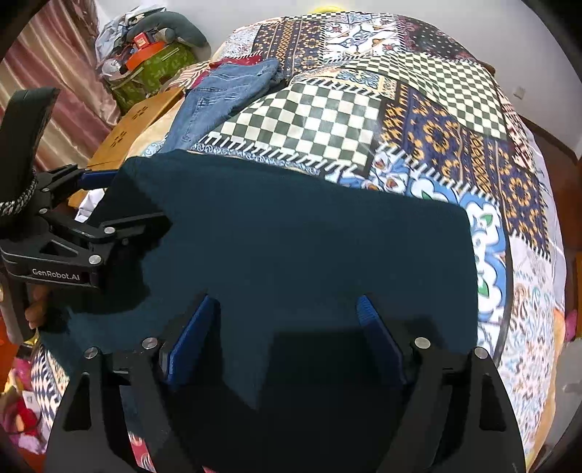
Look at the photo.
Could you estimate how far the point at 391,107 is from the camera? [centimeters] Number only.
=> 19.4
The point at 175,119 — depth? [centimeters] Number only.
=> 35.2
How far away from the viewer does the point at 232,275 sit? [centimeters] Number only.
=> 12.1
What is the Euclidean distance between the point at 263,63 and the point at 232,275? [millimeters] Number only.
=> 462
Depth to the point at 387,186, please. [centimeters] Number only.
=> 19.0
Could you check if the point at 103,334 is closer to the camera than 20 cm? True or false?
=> true
